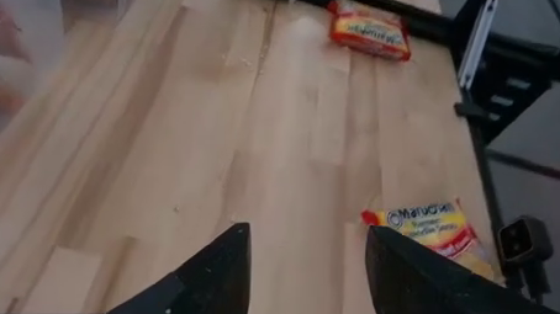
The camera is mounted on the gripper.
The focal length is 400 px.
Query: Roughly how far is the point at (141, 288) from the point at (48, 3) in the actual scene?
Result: about 31.7 cm
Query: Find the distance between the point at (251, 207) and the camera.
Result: about 42.9 cm
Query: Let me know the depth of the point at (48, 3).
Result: about 42.6 cm
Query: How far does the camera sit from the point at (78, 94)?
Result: about 46.3 cm
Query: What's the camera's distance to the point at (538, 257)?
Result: about 43.5 cm
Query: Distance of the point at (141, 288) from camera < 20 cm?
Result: no
